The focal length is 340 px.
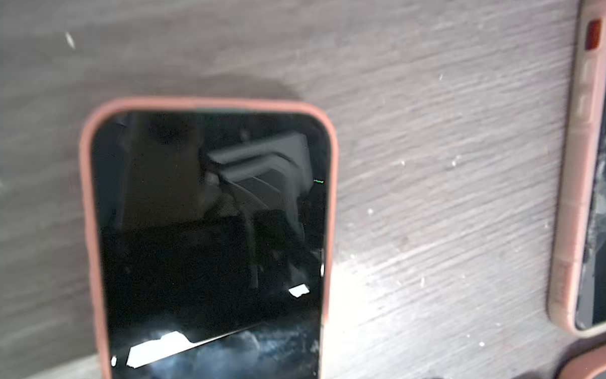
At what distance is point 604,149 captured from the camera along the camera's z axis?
0.16 meters

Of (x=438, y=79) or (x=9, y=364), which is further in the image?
(x=438, y=79)

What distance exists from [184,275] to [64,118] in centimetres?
5.1

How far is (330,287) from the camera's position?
125 millimetres

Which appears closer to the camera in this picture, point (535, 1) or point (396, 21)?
point (396, 21)

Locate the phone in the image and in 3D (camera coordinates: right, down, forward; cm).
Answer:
[212,286], at (-2.8, 2.8, 9.9)

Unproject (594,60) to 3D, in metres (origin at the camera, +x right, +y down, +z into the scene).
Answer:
(0.109, -0.045, 0.151)

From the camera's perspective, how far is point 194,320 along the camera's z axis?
0.10m

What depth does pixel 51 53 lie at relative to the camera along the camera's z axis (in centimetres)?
7.8

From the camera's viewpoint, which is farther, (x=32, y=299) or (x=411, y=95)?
(x=411, y=95)

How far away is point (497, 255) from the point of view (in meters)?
0.16

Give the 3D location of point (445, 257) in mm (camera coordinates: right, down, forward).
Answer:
(56, 26, 145)

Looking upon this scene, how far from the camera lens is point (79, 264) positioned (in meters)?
0.09

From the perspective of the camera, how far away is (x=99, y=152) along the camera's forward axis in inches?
3.16

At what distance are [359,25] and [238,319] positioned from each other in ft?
0.31

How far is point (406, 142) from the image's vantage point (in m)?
0.13

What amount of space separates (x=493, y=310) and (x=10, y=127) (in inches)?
7.53

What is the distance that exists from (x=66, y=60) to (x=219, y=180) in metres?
0.05
